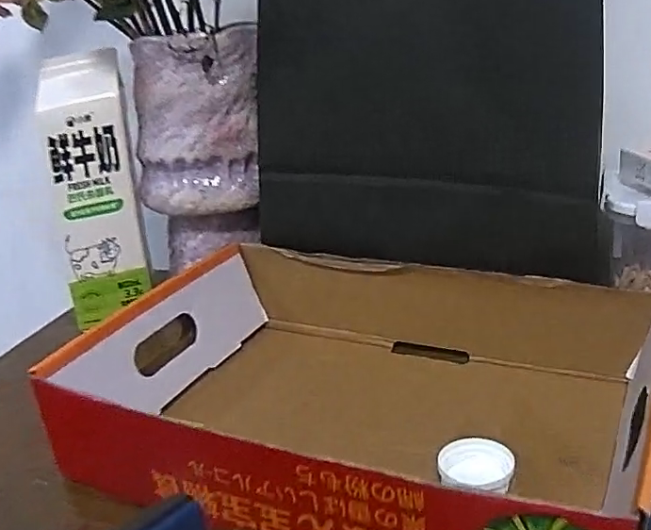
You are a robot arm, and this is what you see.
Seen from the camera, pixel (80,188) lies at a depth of 55.3 cm.
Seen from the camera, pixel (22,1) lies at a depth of 49.5 cm.
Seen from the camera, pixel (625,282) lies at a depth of 45.7 cm.
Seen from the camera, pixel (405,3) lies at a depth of 45.3 cm.
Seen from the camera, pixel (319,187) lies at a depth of 52.1 cm.
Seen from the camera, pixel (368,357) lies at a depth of 50.9 cm.
